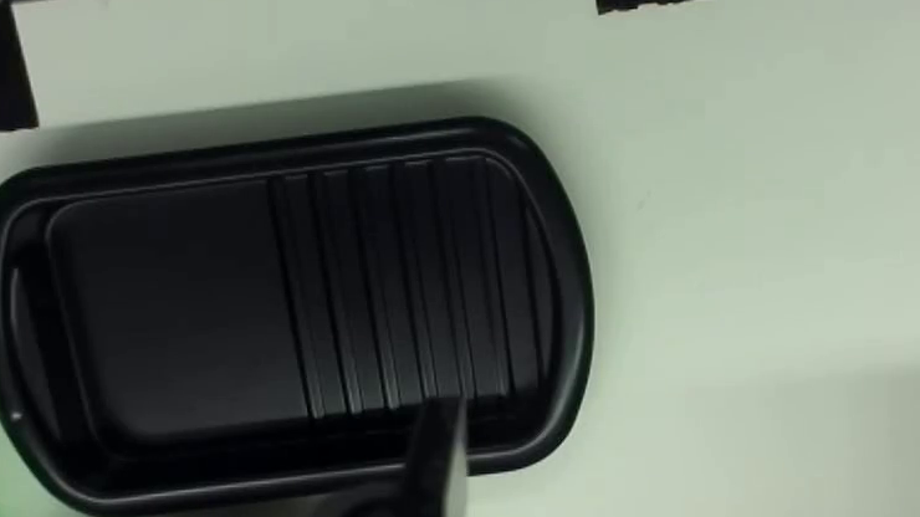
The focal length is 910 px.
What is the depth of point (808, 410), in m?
0.428
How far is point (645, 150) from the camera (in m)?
0.398
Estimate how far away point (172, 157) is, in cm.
37.4
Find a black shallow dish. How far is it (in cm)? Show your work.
Pixel: (246, 293)
Opposite edges: (262, 143), (303, 493)
Size in pixels = √((303 − 262)² + (493 − 143)²) = 352 px
Actual size ≈ 15.1 cm
Depth = focal length × actual size / size in pixels = 910 × 15.1 / 352 = 39.0 cm
